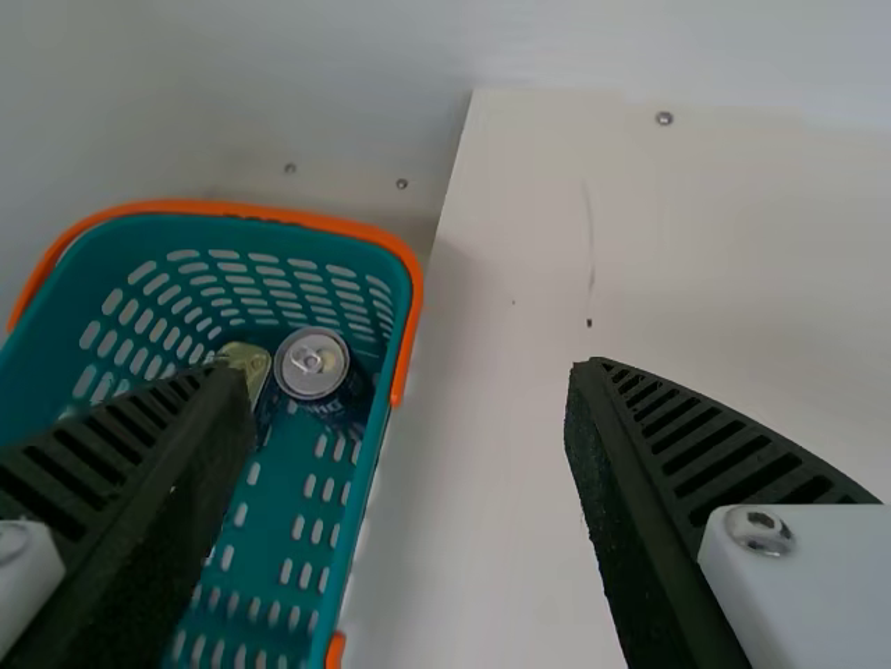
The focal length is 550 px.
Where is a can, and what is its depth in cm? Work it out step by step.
Location: (316, 370)
Edges: (302, 406), (351, 356)
Span in the image = sqrt((351 - 302)^2 + (406 - 356)^2) = 70 px
True span ≈ 4.8 cm
Distance = focal length * true span / span in the image = 550 * 4.8 / 70 = 37.7 cm
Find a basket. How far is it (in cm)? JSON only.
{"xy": [169, 282], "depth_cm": 46.3}
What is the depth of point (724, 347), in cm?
38.9
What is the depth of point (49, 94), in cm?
44.1
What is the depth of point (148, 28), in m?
0.511
